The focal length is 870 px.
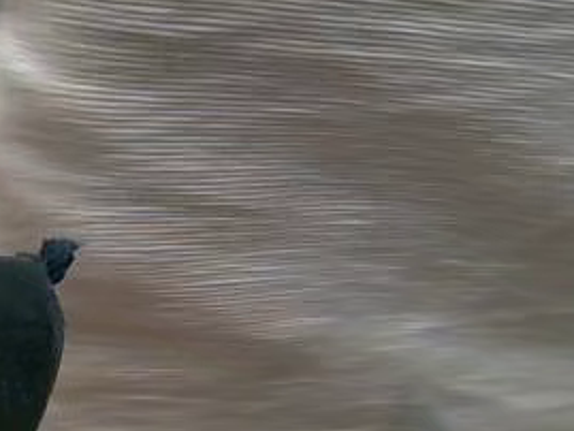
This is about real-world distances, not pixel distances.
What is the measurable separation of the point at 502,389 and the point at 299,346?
78mm

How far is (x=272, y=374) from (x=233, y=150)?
0.074m

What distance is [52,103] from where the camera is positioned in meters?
0.178

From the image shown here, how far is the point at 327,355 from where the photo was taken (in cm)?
24.0

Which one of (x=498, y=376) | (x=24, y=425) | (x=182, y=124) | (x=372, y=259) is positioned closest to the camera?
(x=24, y=425)

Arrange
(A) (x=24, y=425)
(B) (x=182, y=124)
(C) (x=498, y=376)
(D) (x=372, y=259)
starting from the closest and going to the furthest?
(A) (x=24, y=425) < (B) (x=182, y=124) < (D) (x=372, y=259) < (C) (x=498, y=376)

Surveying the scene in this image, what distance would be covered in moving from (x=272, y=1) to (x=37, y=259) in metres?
0.090

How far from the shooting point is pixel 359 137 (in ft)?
0.650

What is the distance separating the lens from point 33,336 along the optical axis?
0.091 meters

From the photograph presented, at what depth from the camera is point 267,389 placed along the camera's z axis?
240 millimetres

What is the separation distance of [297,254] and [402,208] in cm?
2.8

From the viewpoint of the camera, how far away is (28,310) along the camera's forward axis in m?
0.090

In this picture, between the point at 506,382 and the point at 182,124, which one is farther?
the point at 506,382

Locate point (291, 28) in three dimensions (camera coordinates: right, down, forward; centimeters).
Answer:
(0.1, -3.8, 17.7)

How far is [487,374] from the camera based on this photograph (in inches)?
10.52

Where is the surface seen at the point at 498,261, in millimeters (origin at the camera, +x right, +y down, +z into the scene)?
(57, 12, 237)

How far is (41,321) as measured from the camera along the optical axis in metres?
0.094

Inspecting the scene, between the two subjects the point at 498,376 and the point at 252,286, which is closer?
the point at 252,286

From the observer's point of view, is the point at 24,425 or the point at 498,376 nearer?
the point at 24,425

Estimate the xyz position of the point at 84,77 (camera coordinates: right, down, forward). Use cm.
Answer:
(-4.1, -2.8, 17.4)

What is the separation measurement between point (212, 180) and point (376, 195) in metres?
0.042

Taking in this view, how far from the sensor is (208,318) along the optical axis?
217mm
